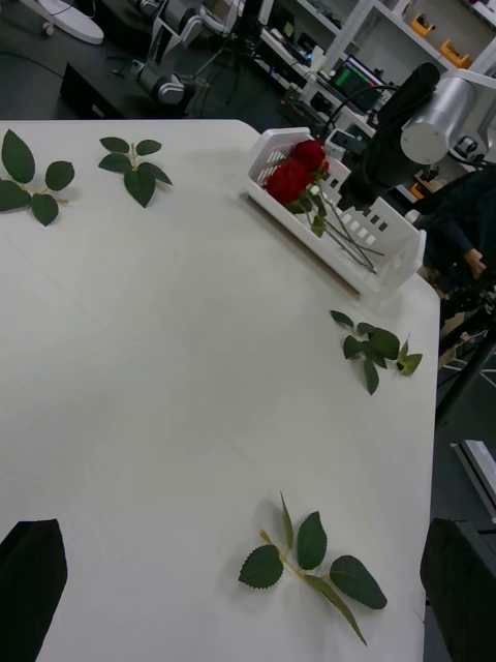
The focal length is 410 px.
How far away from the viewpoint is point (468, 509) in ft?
5.97

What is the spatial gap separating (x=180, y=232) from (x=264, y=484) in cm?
36.3

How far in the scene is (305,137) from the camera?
2.936ft

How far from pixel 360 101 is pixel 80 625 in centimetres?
337.6

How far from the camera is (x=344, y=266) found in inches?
29.06

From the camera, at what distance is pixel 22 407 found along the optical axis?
303 millimetres

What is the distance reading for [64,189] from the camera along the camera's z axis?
0.49m

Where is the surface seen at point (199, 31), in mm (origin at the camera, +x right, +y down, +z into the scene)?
(-245, -1606, 2145)

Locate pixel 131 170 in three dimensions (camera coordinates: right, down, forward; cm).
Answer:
(-16.9, -24.0, 59.9)

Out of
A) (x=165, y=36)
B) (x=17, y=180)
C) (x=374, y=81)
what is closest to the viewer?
(x=17, y=180)

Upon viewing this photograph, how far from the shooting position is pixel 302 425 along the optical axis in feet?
1.51

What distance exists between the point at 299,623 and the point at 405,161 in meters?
0.60

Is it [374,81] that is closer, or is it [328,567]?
[328,567]

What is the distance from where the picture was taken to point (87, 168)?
551 mm

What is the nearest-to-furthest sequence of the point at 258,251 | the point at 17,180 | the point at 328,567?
the point at 328,567 < the point at 17,180 < the point at 258,251

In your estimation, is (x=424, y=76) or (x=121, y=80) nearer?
(x=424, y=76)

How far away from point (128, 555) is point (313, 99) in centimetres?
573.0

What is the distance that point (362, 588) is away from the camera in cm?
34.7

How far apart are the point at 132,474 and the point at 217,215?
1.535 ft

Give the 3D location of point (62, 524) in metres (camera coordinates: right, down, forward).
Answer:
(-0.122, 0.130, 0.269)

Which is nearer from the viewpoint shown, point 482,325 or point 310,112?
point 482,325

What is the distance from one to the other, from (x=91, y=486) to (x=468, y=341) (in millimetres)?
1218

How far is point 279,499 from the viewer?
37.9 cm
